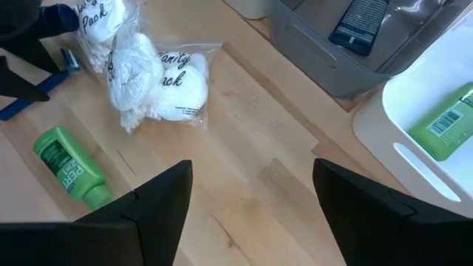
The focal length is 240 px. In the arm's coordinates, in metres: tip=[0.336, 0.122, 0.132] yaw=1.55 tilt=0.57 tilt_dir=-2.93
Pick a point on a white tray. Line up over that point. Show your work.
White tray: pixel (437, 181)
Spot straight below the gripper: (266, 177)
Gap right in the picture ≈ 0.128 m
Gap up in the picture ≈ -0.003 m
Picture right, in the arm's axes = (cos(yaw), sin(yaw)) = (cos(1.55), sin(1.55)) = (0.021, 1.000)
Picture up, in the arm's axes = (-sin(yaw), cos(yaw)) = (-1.000, 0.021)
Move = gap right * picture right + gap up * picture up = 0.128 * (0.021, 1.000) + (-0.003) * (-1.000, 0.021) = (0.006, 0.128) m
Target = tip + move = (0.336, 0.122) + (0.006, 0.128) = (0.342, 0.250) m
Distance to move = sqrt(0.006^2 + 0.128^2) = 0.128 m
Lined up already (within 0.02 m)? 0.128 >= 0.02, so no
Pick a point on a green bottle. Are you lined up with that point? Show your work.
Green bottle: pixel (76, 170)
Spot straight below the gripper: (266, 177)
Gap right in the picture ≈ -0.186 m
Gap up in the picture ≈ 0.004 m
Picture right, in the arm's axes = (cos(yaw), sin(yaw)) = (cos(1.55), sin(1.55)) = (0.021, 1.000)
Picture up, in the arm's axes = (-sin(yaw), cos(yaw)) = (-1.000, 0.021)
Move = gap right * picture right + gap up * picture up = -0.186 * (0.021, 1.000) + 0.004 * (-1.000, 0.021) = (-0.008, -0.186) m
Target = tip + move = (0.336, 0.122) + (-0.008, -0.186) = (0.328, -0.064) m
Distance to move = sqrt((-0.008)^2 + (-0.186)^2) = 0.186 m
Lined up (within 0.02 m)? 0.186 >= 0.02, so no
